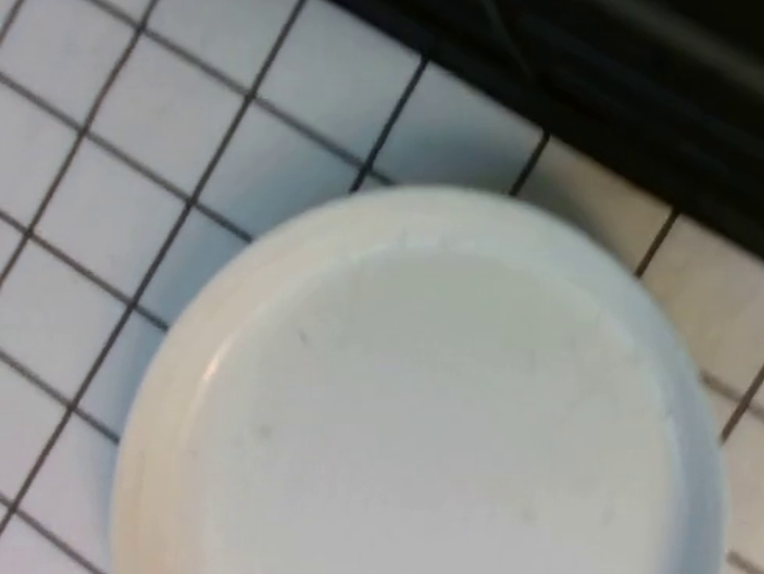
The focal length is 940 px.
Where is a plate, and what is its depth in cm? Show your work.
Location: (421, 440)
Endpoints: (124, 430), (713, 430)
Size in the image = 713 - 124 = 589 px
Real size: about 19.8 cm
Depth = focal length * real size / size in the image = 940 * 19.8 / 589 = 31.6 cm
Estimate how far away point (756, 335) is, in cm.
31.2
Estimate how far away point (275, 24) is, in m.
0.346
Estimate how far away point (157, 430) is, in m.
0.330
